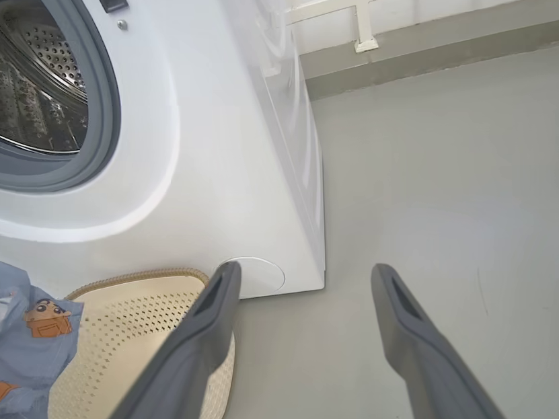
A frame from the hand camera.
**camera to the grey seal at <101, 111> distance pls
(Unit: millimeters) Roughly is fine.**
349 mm

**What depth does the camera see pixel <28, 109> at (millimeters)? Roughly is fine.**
517 mm

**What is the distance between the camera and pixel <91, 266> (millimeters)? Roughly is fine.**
514 mm

